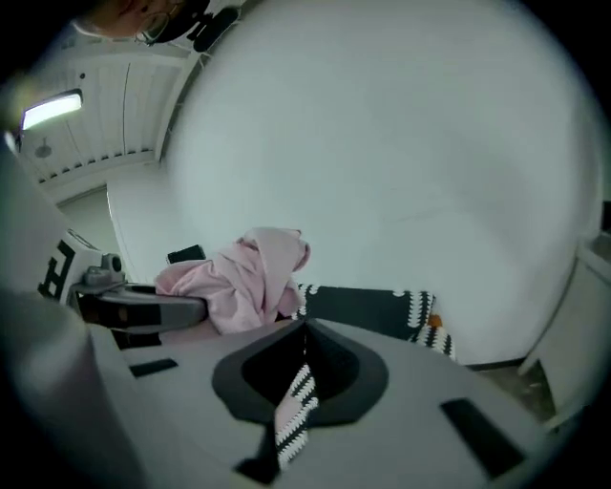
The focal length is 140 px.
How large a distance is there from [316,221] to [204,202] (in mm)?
1125

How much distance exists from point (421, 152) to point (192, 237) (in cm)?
226.2

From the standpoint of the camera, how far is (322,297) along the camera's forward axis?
2.207ft

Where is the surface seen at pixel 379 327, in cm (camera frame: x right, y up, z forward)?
(30.3, -34.3, 51.3)

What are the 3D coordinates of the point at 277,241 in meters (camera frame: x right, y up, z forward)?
(-0.038, 0.004, 0.188)

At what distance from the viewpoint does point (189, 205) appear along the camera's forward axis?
137.5 centimetres

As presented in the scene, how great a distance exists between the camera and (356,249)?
0.57 meters

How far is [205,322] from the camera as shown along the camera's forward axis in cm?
13.6

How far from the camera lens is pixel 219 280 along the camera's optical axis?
0.14m

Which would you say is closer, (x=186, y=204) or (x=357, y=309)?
(x=357, y=309)

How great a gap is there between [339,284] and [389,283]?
0.23 meters

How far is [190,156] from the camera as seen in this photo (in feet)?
3.64

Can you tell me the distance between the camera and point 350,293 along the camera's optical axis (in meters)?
0.61

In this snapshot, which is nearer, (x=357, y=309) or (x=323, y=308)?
(x=357, y=309)

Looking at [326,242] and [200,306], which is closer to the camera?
[200,306]

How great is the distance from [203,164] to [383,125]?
1.32 meters

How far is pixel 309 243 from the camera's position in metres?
0.67
